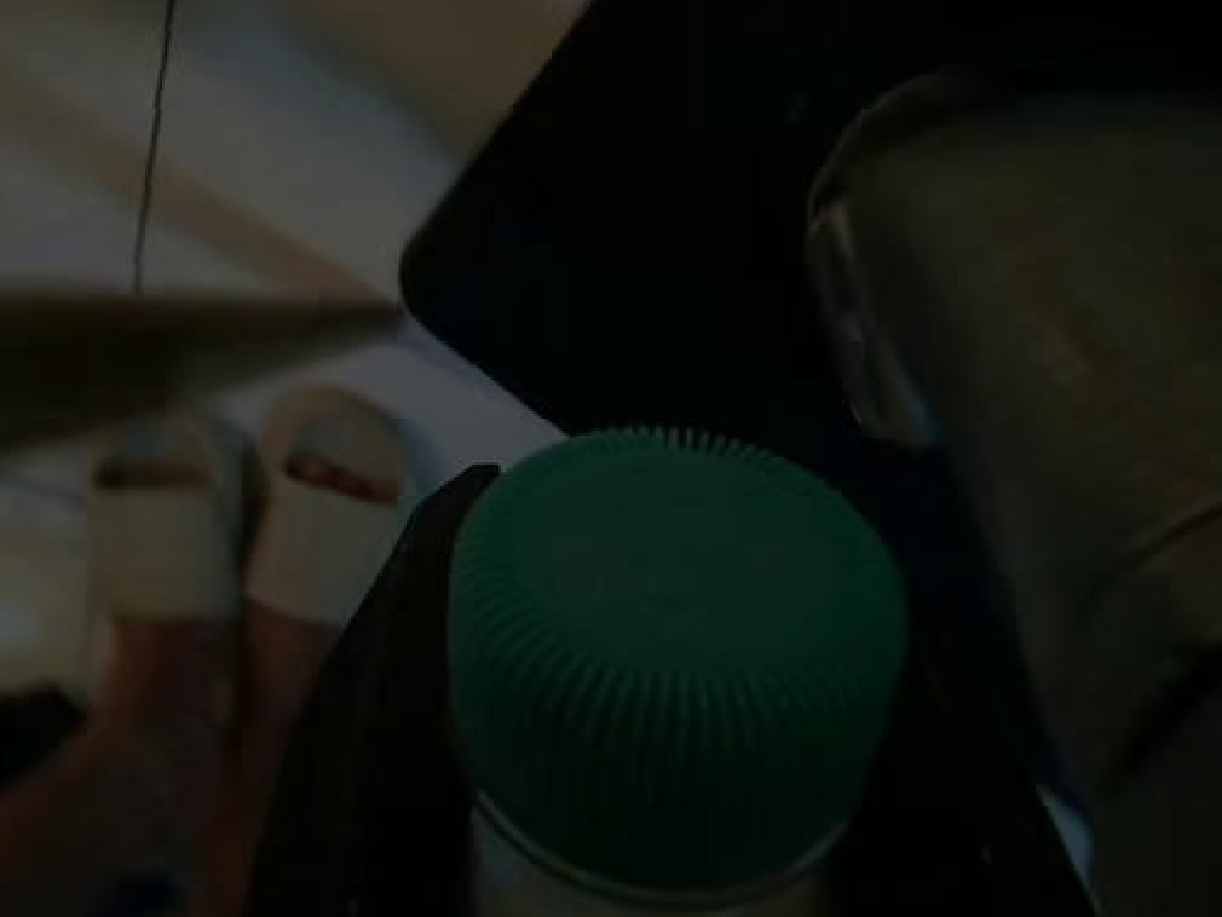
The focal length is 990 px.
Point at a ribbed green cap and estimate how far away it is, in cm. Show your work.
Pixel: (678, 615)
Endpoints: (448, 641), (896, 681)
Size in pixels = √((896 − 448)² + (681 − 641)²) = 450 px
True size ≈ 3.0 cm
Depth = focal length × true size ÷ size in pixels = 990 × 3.0 ÷ 450 = 6.6 cm
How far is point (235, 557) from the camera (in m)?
0.614
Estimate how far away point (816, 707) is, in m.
0.060
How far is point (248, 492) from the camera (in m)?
0.618
